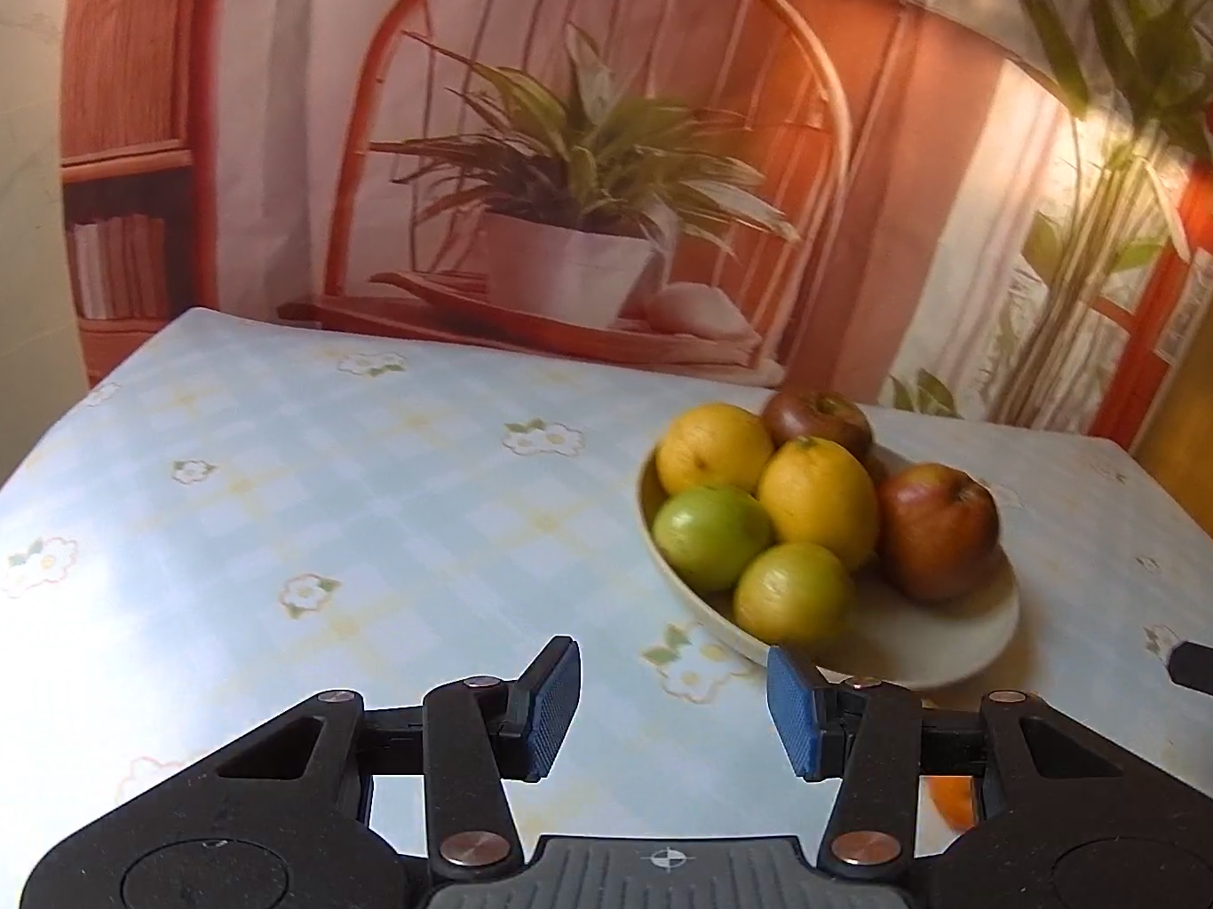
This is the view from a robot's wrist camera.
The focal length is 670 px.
If the centre marker had to be moved to sit on the red apple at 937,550, should the marker go right or left?
right
Would shifting the green fruit at 709,530 to the left, in the camera's view, reduce its clearance from the red apple?
no
